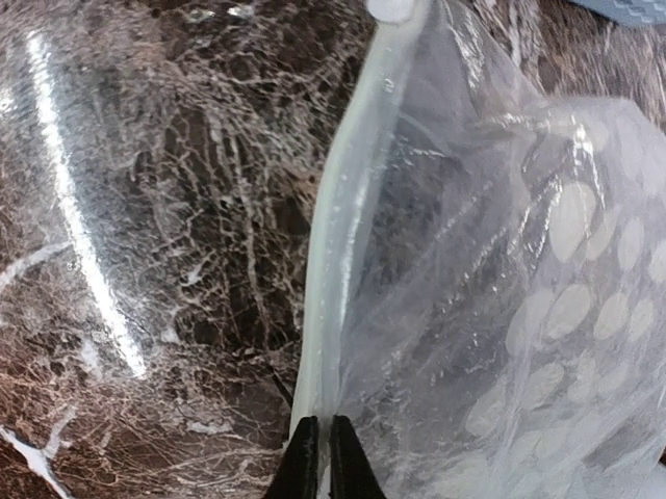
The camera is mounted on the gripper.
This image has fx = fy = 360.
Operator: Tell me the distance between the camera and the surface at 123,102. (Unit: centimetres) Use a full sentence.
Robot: The z-distance from the camera to the surface at 123,102 is 9 centimeters.
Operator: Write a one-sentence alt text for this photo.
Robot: A clear plastic item with pale ovals lies on a shiny brown marble-patterned surface.
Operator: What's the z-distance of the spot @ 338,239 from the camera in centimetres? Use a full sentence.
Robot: The z-distance from the camera to the spot @ 338,239 is 11 centimeters.
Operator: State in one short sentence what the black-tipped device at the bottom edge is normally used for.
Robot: It is used for gripping and picking up objects.
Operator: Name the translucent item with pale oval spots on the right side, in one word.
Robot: Bag
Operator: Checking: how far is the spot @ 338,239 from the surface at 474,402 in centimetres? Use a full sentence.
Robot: The distance separating the spot @ 338,239 and the surface at 474,402 is roughly 9 centimeters.
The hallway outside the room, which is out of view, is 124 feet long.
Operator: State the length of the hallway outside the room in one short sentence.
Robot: The hallway is 124 feet long.
